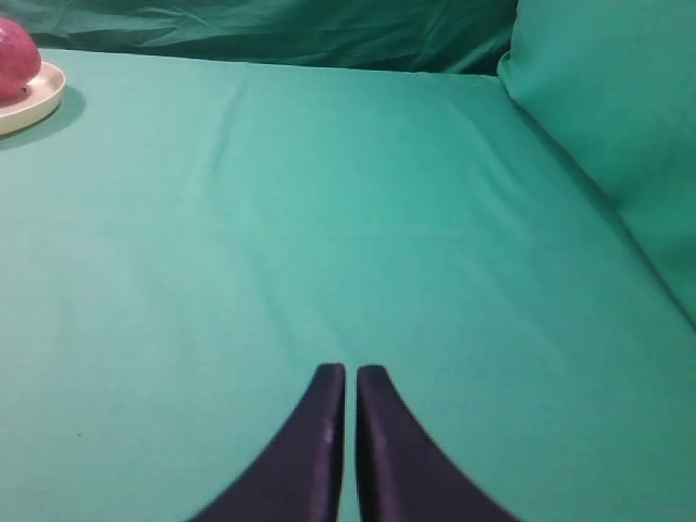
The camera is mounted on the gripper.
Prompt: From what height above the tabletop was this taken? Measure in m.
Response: 0.23 meters

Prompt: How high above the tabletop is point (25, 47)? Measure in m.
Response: 0.05 meters

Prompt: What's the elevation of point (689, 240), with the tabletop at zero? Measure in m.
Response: 0.04 meters

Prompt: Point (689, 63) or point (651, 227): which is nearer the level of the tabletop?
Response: point (651, 227)

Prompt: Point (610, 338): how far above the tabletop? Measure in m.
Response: 0.00 meters

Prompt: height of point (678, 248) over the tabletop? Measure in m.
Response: 0.03 meters

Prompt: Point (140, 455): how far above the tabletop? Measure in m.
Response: 0.00 meters

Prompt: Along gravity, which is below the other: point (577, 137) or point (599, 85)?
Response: point (577, 137)

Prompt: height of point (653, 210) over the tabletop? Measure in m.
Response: 0.03 meters

